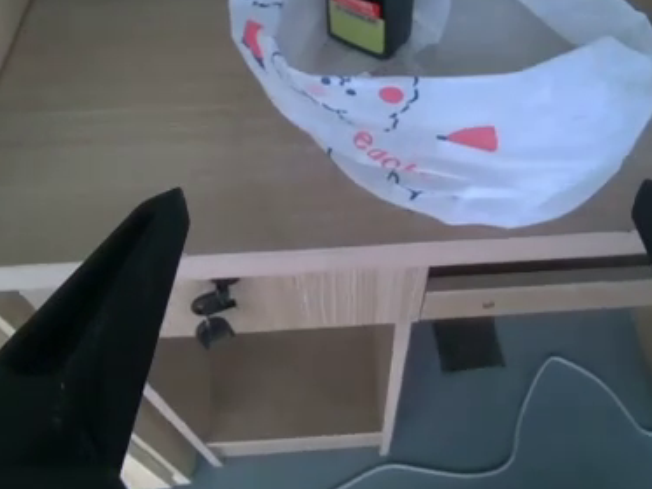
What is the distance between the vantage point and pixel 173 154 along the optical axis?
40.8cm

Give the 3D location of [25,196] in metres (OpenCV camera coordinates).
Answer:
(-0.197, -0.031, 0.392)

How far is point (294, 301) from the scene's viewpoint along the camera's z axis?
0.447 m

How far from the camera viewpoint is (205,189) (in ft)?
1.281

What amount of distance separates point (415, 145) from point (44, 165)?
0.855 ft

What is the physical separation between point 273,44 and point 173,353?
0.522 meters

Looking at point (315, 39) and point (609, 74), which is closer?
point (609, 74)

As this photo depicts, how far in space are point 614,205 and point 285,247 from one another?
216mm

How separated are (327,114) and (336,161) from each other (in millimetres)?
68

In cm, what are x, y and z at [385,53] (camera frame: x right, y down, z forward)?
(4.8, -14.7, 44.4)

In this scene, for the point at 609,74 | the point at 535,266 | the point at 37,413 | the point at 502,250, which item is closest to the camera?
the point at 37,413

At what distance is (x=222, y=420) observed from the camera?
35.05 inches

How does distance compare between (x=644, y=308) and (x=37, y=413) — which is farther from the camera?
(x=644, y=308)

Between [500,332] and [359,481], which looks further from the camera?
[500,332]

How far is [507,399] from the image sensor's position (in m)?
1.025

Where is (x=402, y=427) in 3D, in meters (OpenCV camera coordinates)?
(0.138, 0.321, 1.008)

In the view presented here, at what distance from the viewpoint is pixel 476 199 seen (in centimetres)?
32.3

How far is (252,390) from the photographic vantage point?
911mm

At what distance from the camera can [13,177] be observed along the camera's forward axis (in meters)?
0.402

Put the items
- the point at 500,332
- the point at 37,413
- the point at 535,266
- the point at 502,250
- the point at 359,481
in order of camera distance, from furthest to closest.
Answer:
the point at 500,332
the point at 359,481
the point at 535,266
the point at 502,250
the point at 37,413

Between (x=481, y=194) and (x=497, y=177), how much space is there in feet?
0.048

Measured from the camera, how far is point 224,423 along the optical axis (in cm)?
88.7

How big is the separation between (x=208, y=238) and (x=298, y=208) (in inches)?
2.34
